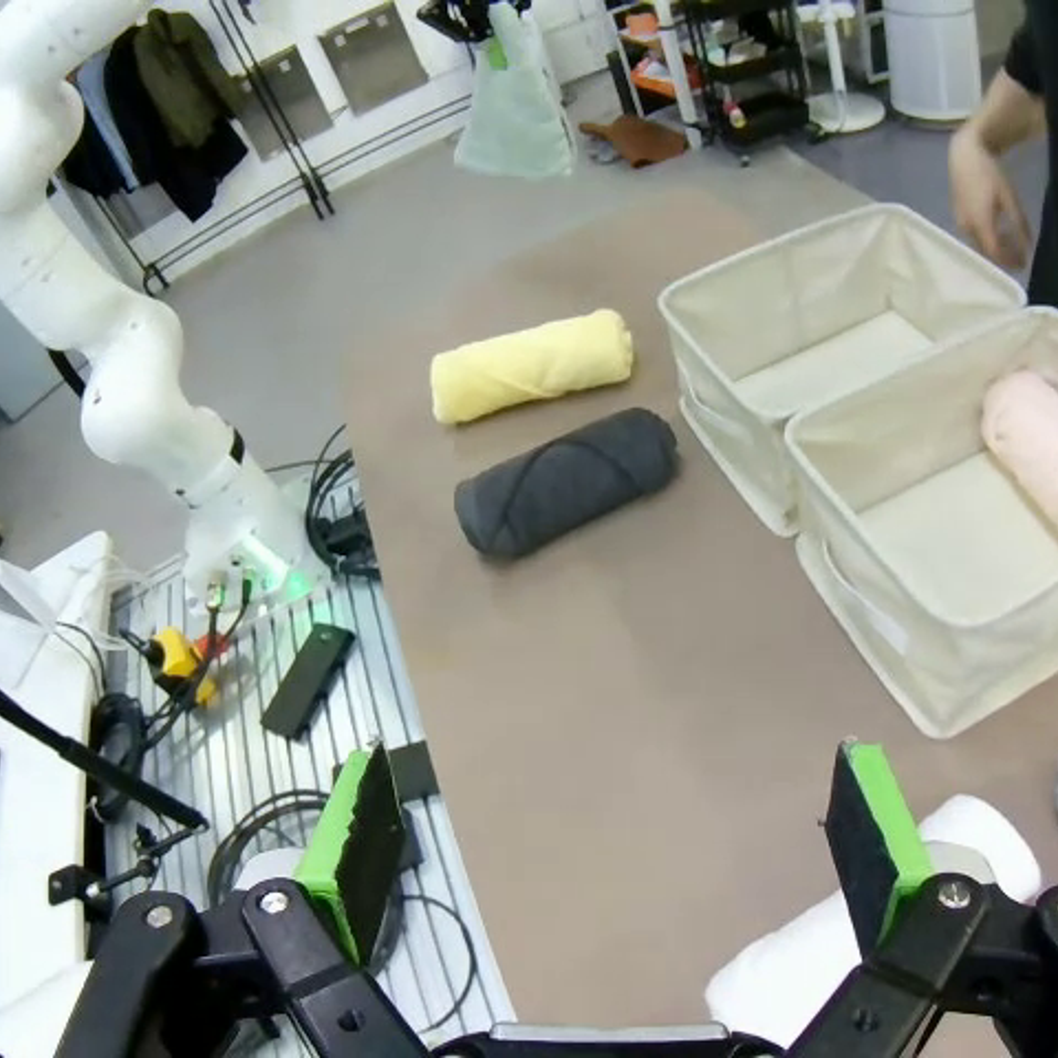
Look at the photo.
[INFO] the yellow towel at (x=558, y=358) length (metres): 0.224
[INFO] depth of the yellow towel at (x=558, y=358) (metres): 0.834
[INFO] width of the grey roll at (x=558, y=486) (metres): 0.080
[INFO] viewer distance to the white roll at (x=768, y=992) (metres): 0.400
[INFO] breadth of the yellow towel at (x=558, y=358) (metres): 0.076
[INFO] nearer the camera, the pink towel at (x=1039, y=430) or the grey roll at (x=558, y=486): pink towel
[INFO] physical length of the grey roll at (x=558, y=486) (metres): 0.208
